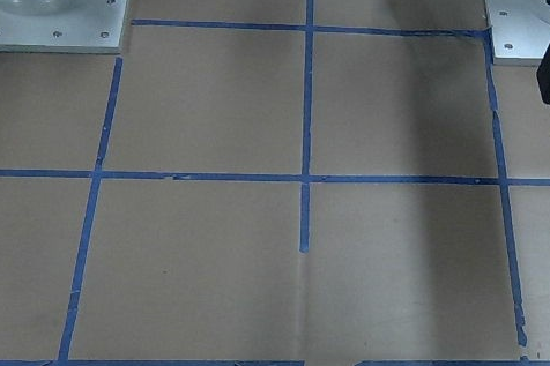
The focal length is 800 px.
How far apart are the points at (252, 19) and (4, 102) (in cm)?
33.6
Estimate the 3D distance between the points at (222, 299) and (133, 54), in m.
0.378
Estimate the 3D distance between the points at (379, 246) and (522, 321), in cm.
18.2
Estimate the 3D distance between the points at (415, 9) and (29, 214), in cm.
56.8
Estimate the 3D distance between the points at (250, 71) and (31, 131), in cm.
27.9
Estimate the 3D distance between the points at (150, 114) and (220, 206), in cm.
16.2
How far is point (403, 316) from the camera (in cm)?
88.3
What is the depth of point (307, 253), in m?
0.915
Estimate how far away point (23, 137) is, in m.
0.980
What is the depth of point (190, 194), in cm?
94.8
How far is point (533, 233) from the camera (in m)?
0.946
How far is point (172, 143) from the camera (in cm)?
98.8
